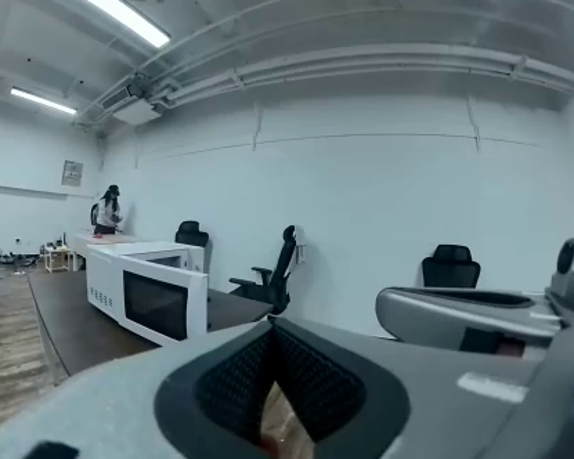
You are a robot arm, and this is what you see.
From the viewpoint of this photo, the point at (322,112) is 217 cm away.
Relative to the camera, the point at (173,221) sits at a depth of 289 cm.
Between the point at (307,39) and the point at (448,264), the greater distance from the camera belongs to the point at (307,39).
In camera coordinates, the point at (216,29) has a depth of 189 cm.
The estimated depth of the point at (251,144) from the camera is 247 cm.
Measured point to point, the point at (307,39) and the point at (127,141) are 393 cm apart.
